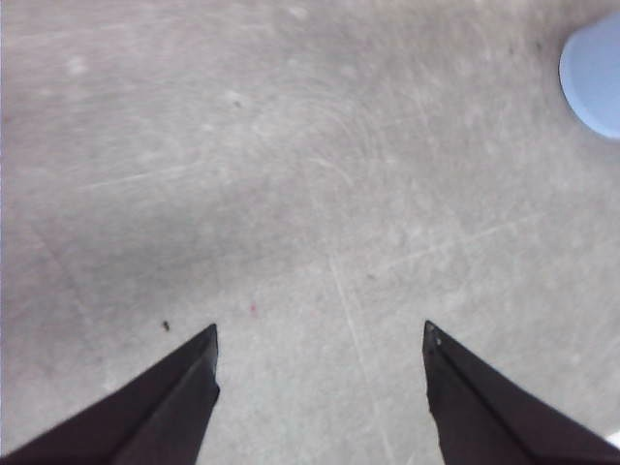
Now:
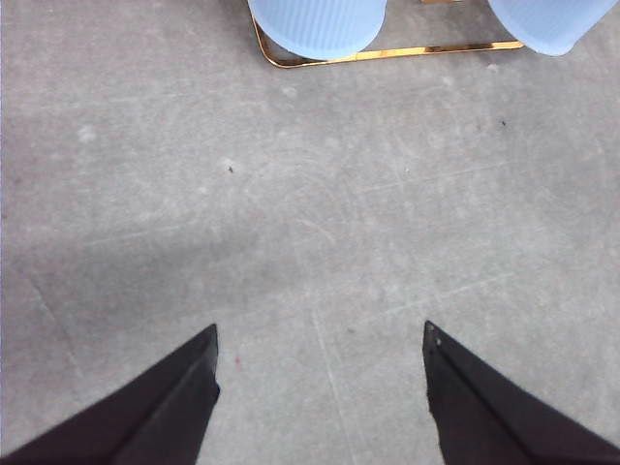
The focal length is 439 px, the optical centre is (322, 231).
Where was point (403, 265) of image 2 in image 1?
[426, 207]
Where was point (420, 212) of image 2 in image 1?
[446, 148]
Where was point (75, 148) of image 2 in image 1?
[65, 83]
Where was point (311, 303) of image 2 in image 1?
[328, 248]
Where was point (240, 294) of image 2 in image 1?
[253, 240]
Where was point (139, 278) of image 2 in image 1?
[145, 223]
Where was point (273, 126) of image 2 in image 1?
[282, 53]
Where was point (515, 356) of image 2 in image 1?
[544, 300]
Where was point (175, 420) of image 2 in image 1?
on the gripper
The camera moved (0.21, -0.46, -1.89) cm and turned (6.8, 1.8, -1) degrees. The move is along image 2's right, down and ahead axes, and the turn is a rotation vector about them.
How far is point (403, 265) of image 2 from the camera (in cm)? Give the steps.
Same point in image 1: (426, 207)
Lens distortion: small
Corrected for the turn = (426, 207) rotated by (-6.8, -1.8, 1) degrees = (412, 261)
Shift in x = 412 - 403 = 9 px, too small to triangulate
Estimated depth ≈ 29.1 cm
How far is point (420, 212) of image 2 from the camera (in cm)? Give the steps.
Same point in image 1: (446, 148)
Lens distortion: small
Corrected for the turn = (446, 148) rotated by (-6.8, -1.8, 1) degrees = (430, 203)
Shift in x = 430 - 420 = 10 px
Pixels from centre = 430 - 322 = 108 px
Depth = (focal length · move right - pixels from centre · move ahead) / shift = (439 · 0.21 - 108 · (-1.89)) / 10 = (92.19 - (-204.12)) / 10 = 296.31 / 10 = 29.6 cm
